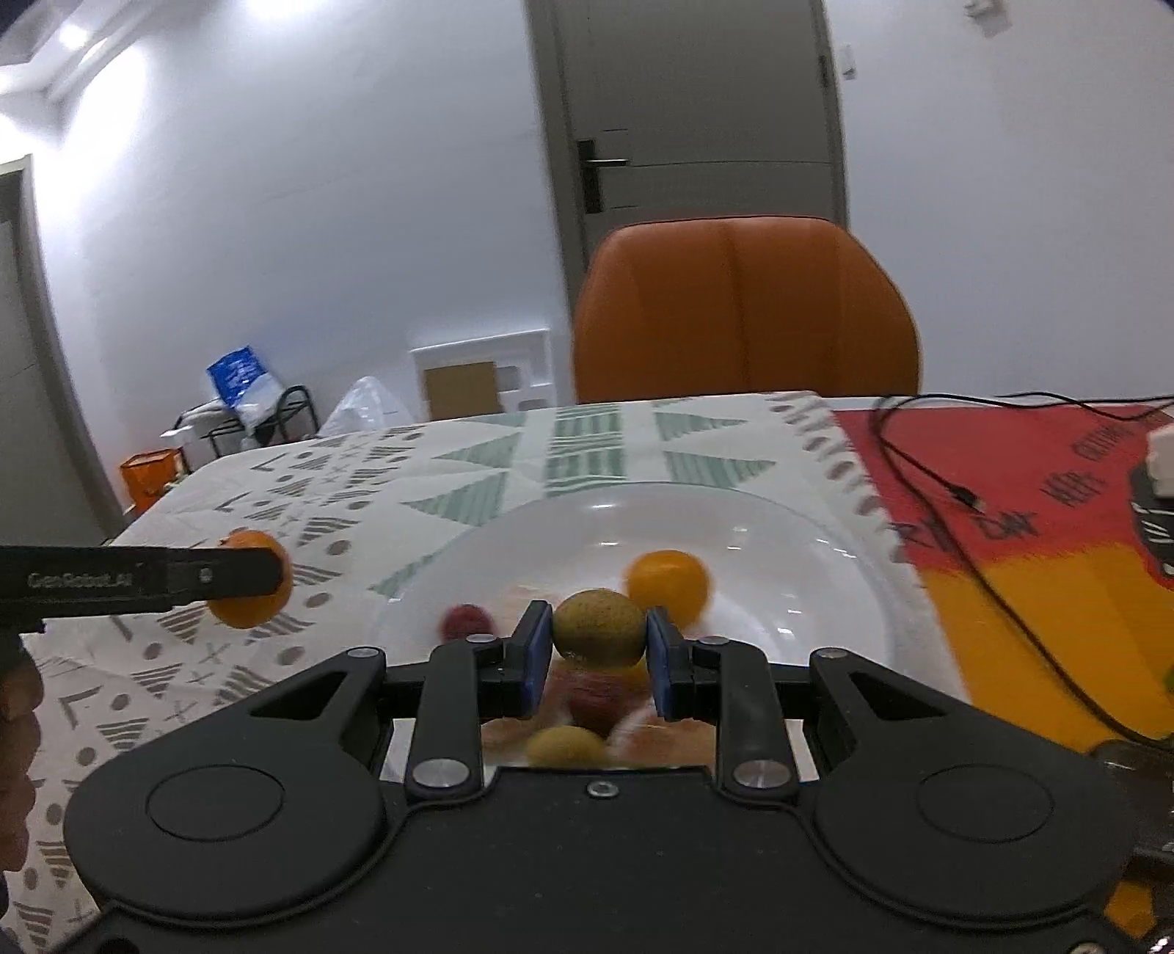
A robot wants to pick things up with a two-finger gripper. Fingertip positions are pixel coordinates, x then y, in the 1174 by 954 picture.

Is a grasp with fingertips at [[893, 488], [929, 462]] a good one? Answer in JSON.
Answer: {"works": true}

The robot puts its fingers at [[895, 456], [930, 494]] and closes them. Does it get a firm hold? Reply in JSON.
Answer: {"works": false, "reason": "finger_hits_object"}

